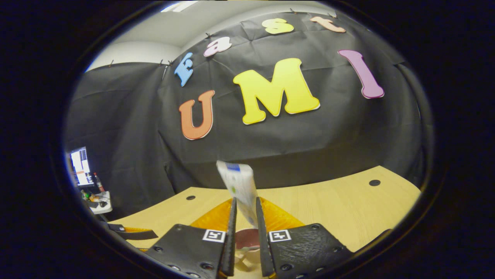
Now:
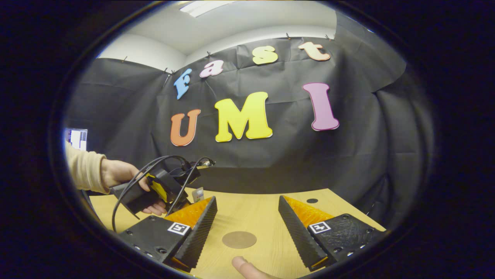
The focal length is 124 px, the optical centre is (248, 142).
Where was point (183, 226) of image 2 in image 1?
on the gripper
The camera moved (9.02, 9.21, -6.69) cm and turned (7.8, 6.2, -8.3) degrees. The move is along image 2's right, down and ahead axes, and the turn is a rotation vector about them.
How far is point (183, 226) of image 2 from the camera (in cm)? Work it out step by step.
Match in image 1: it moves with the camera, so can't triangulate
Depth by eye ≈ 6.3 cm
